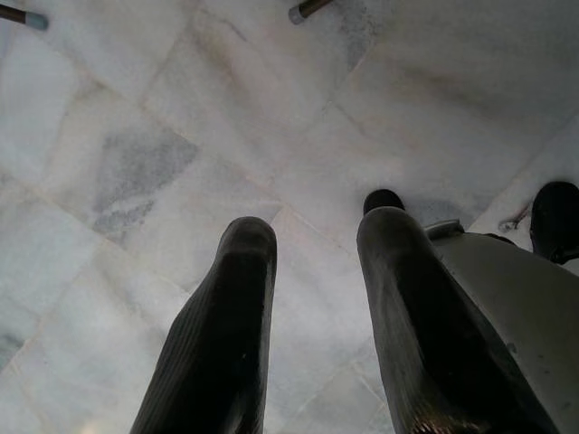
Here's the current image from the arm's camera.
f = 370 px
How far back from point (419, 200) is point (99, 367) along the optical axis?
12.9 cm
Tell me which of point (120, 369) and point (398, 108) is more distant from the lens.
point (120, 369)
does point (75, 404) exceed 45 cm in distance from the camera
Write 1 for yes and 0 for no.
1
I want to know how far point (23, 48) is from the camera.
69.5 cm
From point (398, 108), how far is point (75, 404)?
87.8 cm
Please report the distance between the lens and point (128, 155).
68.3 cm
